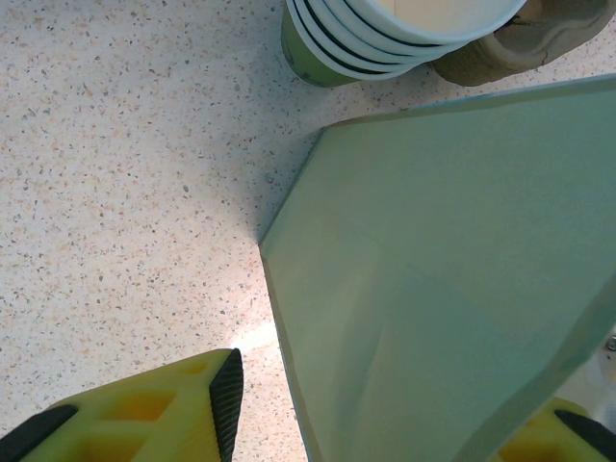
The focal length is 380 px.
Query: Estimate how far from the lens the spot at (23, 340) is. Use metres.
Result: 0.283
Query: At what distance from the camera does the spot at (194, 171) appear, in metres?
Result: 0.286
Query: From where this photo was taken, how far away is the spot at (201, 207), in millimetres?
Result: 292
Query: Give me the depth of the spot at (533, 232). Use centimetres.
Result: 6.0
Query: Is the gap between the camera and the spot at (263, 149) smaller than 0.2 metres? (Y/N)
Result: N
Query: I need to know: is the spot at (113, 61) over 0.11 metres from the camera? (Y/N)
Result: Y
